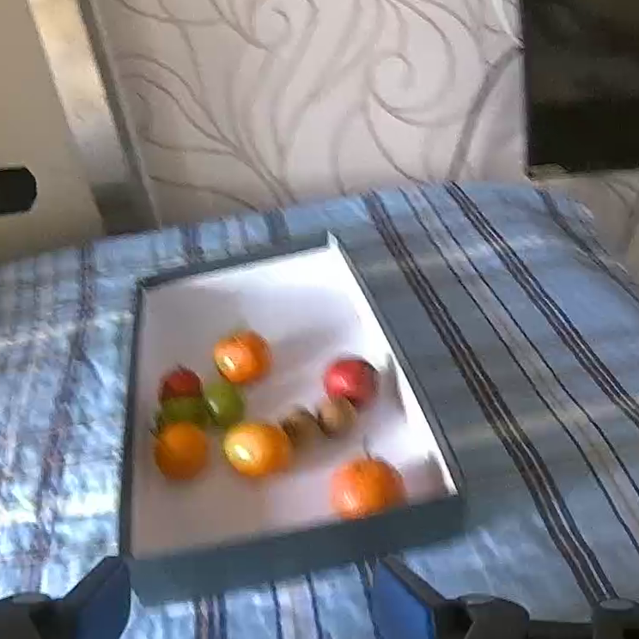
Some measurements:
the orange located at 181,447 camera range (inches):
15
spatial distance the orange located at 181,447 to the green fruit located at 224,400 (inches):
2
